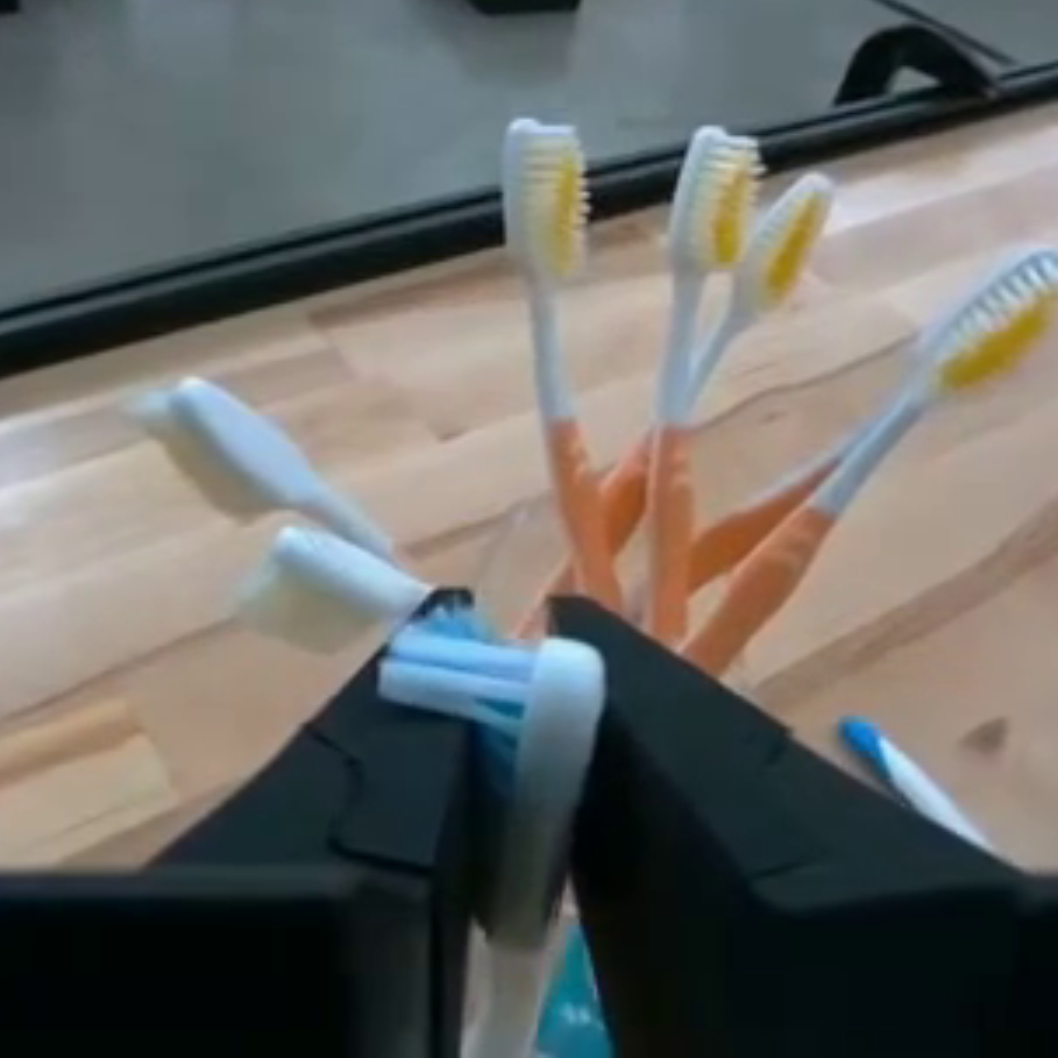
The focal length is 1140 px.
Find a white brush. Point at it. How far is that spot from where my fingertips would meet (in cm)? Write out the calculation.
Where the fingertips would meet: at (513, 637), depth ~ 11.0 cm
White brush: at (232, 448), depth ~ 18.1 cm
Forward = object depth - fingertip depth = 18.1 - 11.0 = 7.1 cm
Right of the fingertips ~ -3.8 cm
Down from the fingertips ~ -1.8 cm
Total distance = sqrt(forward**2 + right**2 + down**2) = sqrt(7.1**2 + (-3.8)**2 + (-1.8)**2) = 8.3 cm
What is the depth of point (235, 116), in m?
2.31
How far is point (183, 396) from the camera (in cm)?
17.7
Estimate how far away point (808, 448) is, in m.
0.42
